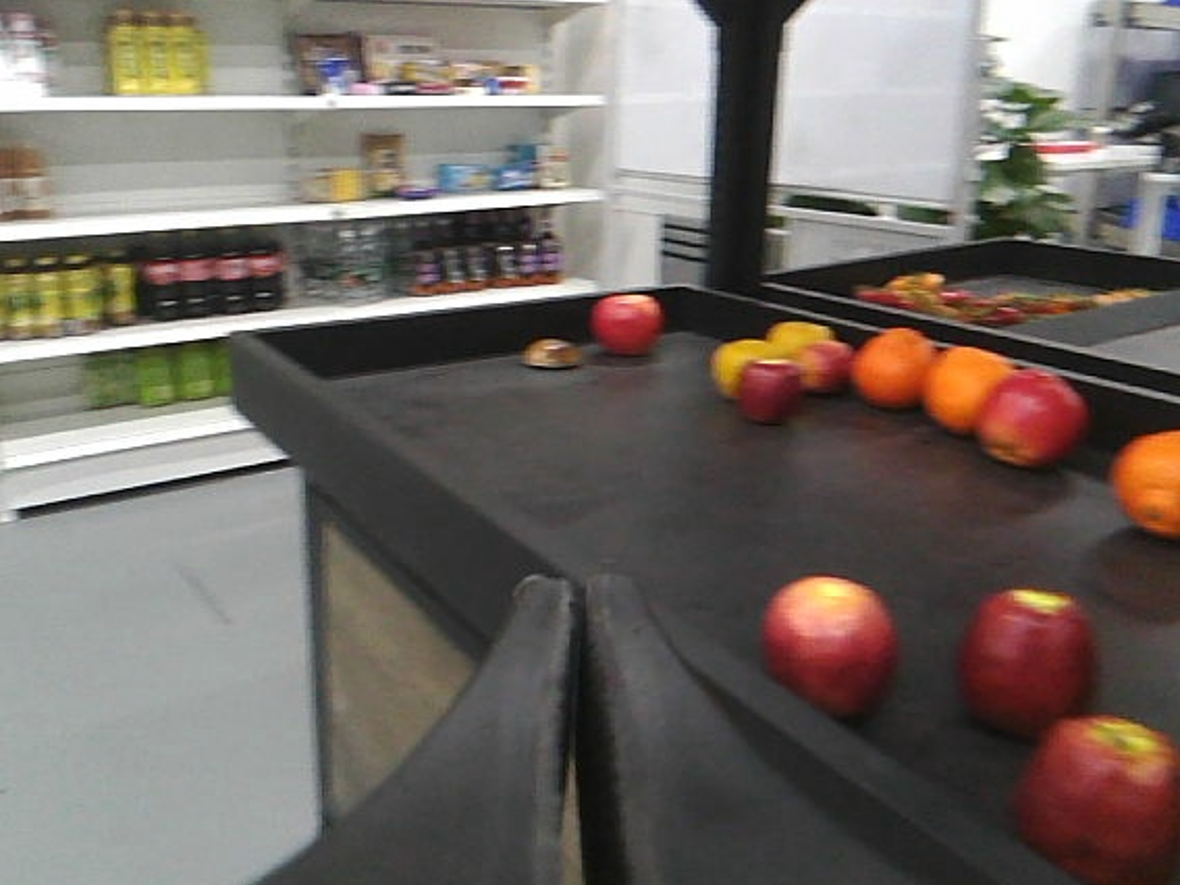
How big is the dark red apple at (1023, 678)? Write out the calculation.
Real span ≈ 7.9 cm
Edge pixels: (1016, 733), (1036, 591)
Apparent span = √((1036 − 1016)² + (733 − 591)²) = 143 px
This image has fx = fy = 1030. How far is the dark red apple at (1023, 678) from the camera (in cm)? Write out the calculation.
Depth = focal length × real span / apparent span = 1030 × 7.9 / 143 = 56.9 cm
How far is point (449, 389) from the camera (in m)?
1.285
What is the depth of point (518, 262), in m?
3.310
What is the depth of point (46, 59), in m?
2.563
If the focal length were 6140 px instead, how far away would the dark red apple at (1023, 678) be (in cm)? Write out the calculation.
Depth = focal length × real span / apparent span = 6140 × 7.9 / 143 = 339.2 cm
